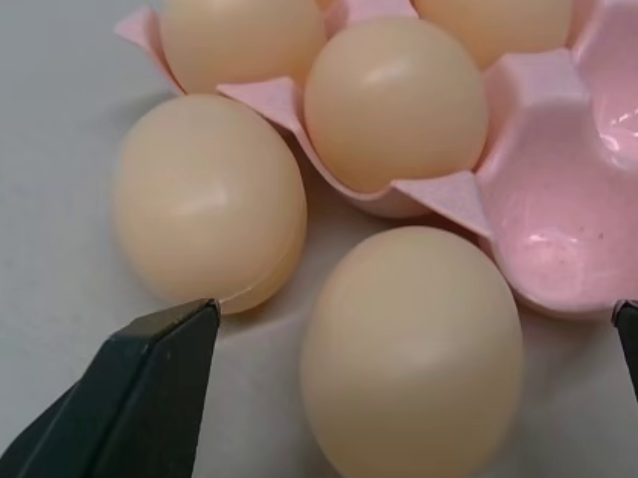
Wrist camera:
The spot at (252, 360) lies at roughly 12 cm from the camera.
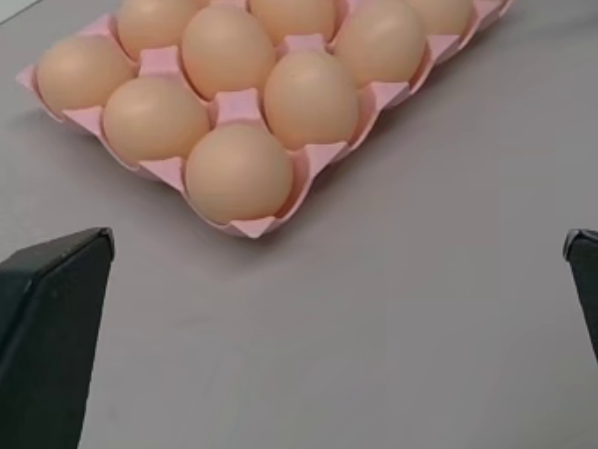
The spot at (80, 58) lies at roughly 27 cm from the camera.
